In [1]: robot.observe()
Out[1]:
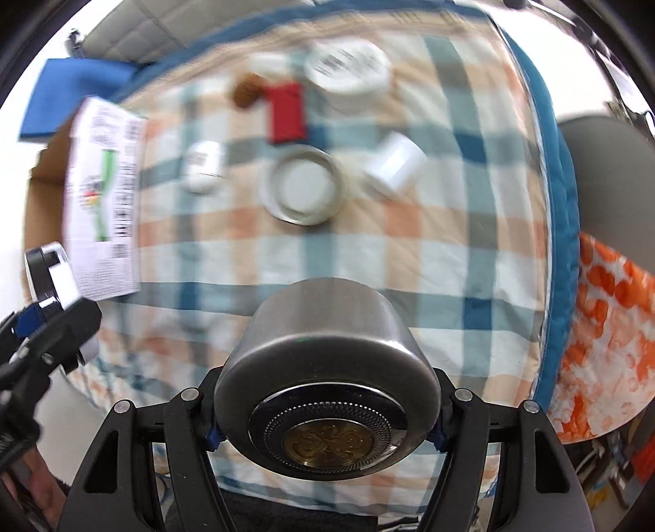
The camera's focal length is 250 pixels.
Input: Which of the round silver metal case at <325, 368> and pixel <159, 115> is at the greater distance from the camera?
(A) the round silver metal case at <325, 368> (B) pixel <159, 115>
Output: B
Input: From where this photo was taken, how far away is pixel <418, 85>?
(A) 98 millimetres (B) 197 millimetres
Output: A
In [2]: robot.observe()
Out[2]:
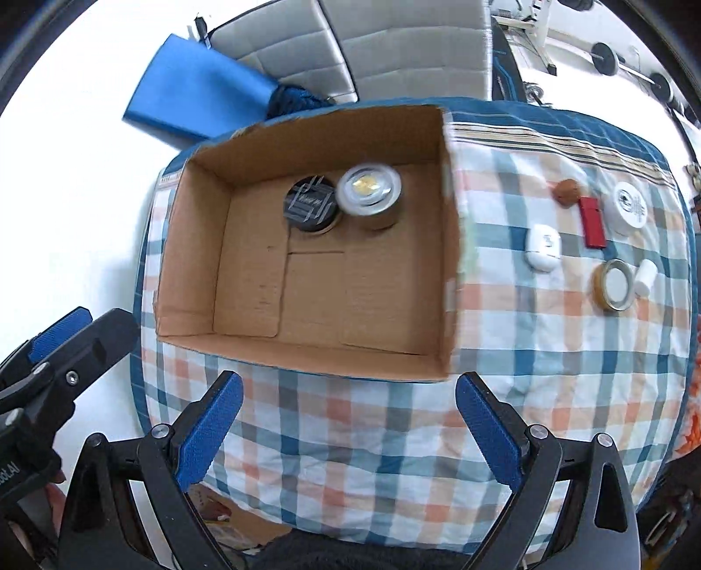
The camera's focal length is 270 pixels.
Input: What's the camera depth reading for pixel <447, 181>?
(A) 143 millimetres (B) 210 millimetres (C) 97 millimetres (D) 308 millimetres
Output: B
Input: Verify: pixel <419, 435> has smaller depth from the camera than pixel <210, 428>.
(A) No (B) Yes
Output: A
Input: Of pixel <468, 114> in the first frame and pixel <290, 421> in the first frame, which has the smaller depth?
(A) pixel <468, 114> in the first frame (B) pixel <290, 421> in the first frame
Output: B
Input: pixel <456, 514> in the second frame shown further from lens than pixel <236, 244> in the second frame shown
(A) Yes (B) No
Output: B
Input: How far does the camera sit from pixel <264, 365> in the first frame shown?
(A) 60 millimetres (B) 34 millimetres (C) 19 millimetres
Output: A
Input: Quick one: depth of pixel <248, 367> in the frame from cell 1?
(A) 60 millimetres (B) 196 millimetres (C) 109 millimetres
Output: A
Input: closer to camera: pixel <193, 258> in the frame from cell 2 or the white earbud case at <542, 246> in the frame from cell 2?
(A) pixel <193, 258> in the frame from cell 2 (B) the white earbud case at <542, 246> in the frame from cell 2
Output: B
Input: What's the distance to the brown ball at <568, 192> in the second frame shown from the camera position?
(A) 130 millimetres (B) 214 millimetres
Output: B
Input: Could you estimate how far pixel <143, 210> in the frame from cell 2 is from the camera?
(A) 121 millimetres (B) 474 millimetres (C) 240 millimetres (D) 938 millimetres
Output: B
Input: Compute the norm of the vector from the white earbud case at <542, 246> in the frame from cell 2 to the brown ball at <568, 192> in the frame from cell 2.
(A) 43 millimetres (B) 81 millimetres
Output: B
